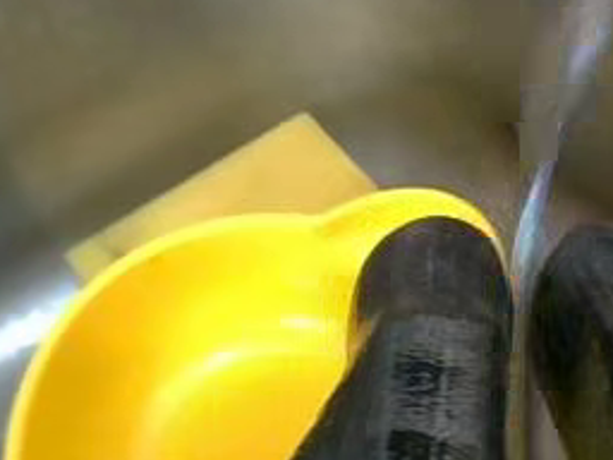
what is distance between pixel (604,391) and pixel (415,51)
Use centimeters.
About 25.9 cm.
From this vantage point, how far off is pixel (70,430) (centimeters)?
About 23.9 cm.
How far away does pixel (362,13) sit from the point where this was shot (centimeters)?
About 31.7 cm.
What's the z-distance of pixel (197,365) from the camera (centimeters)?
About 25.7 cm.
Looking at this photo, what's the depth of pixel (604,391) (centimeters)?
About 7.2 cm.
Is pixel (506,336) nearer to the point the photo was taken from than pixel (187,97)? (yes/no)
Yes.
